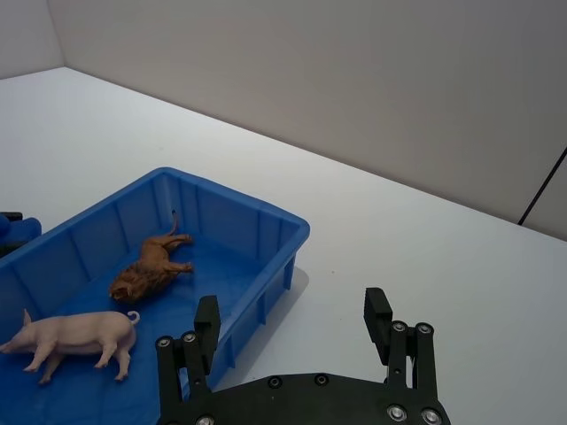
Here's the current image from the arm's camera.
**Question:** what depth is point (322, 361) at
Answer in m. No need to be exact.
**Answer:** It's about 0.28 m away.

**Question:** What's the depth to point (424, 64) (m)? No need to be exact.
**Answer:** Estimated at 0.46 m.

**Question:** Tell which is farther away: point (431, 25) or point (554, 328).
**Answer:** The more distant is point (431, 25).

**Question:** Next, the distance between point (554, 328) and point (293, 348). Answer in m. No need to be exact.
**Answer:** Straight line: 0.25 m.

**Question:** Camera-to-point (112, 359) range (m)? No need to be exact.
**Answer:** Around 0.27 m.

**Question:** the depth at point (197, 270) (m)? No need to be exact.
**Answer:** Its depth is about 0.34 m.

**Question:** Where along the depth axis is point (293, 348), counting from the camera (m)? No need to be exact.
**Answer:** 0.29 m or so.

